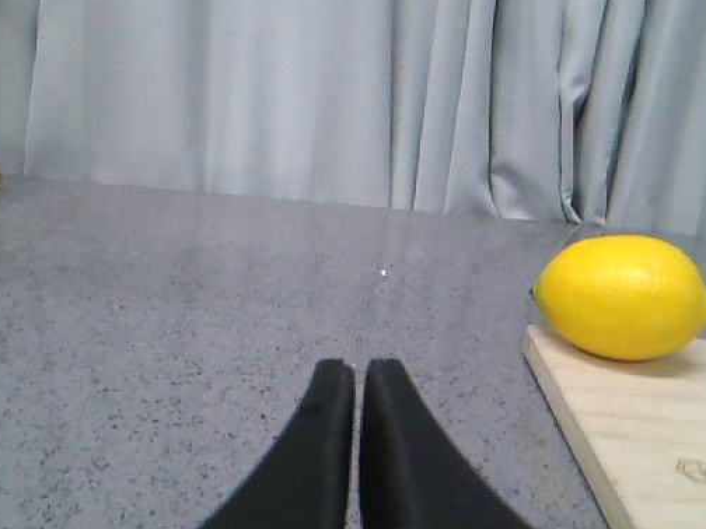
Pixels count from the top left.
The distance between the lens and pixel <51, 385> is 34.0 cm.
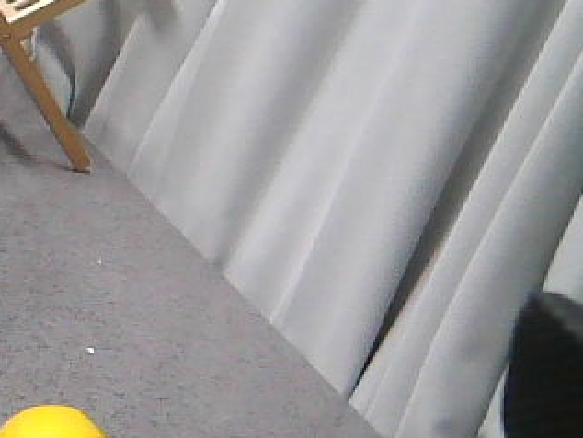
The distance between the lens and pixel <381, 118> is 76.0 cm.
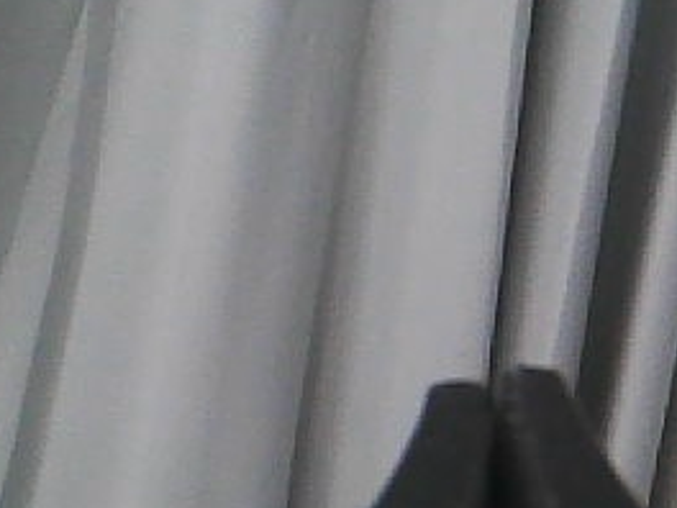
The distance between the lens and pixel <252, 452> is 79.8 cm.
